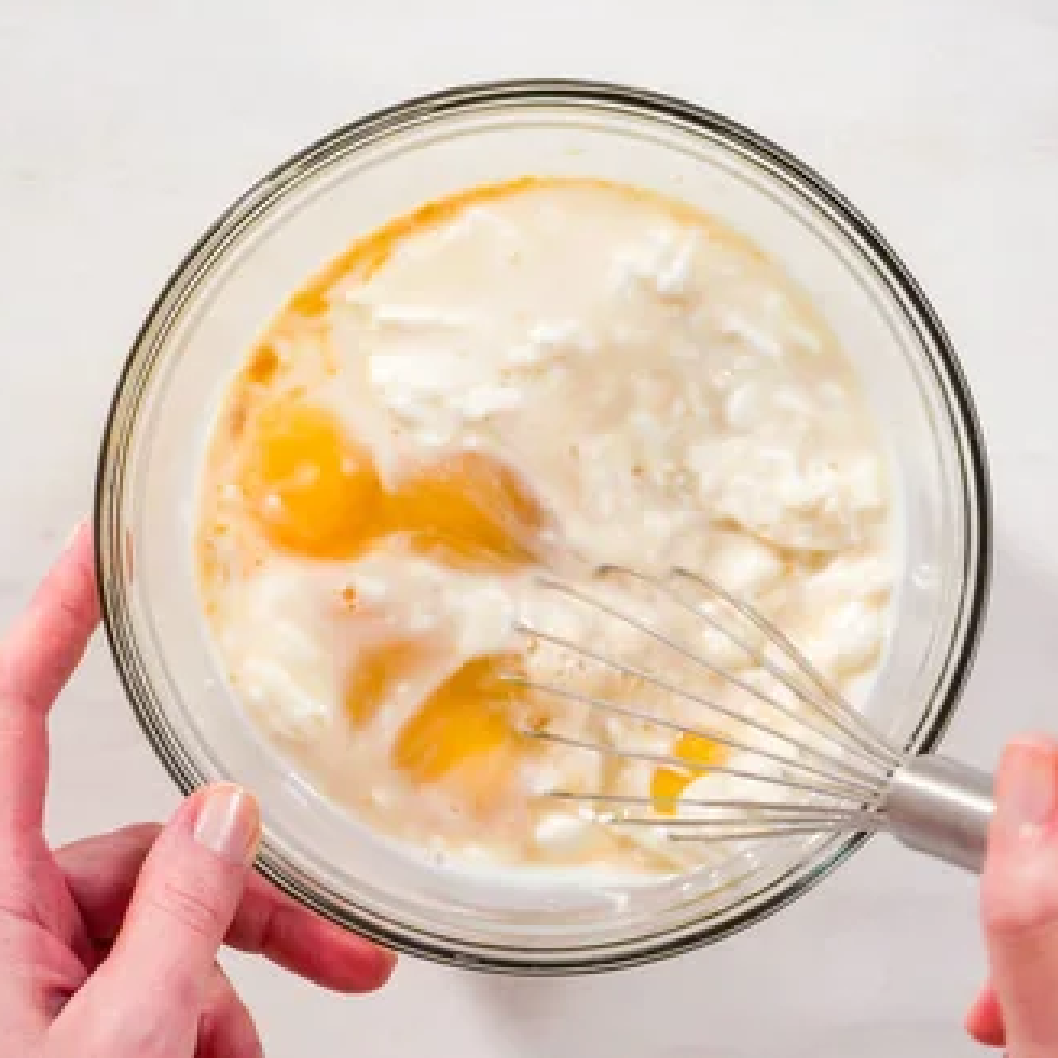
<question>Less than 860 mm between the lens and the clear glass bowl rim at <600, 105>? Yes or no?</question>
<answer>Yes</answer>
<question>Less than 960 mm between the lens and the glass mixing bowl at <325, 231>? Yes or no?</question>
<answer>Yes</answer>
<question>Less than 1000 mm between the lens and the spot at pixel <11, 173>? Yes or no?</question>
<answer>Yes</answer>
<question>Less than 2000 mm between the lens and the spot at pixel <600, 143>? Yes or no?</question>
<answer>Yes</answer>
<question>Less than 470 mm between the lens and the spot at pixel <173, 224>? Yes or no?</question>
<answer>No</answer>
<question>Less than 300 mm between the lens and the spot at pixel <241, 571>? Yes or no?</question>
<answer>No</answer>
